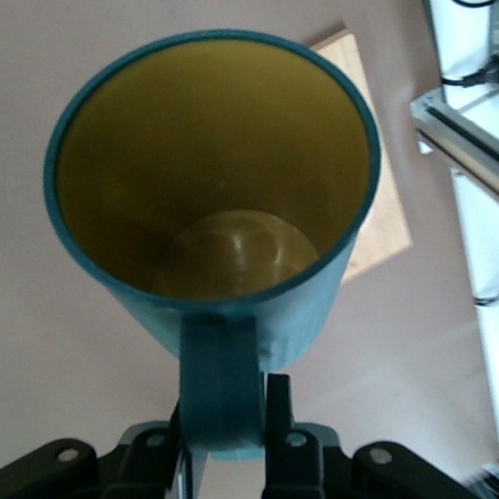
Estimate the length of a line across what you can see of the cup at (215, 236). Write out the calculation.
Actual size ≈ 7.3 cm
Edge pixels: (117, 297), (377, 136)
Size in the image = sqrt((377 - 117)^2 + (297 - 136)^2) = 306 px
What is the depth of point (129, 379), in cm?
71.0
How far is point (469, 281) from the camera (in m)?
0.83
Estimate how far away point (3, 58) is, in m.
0.42
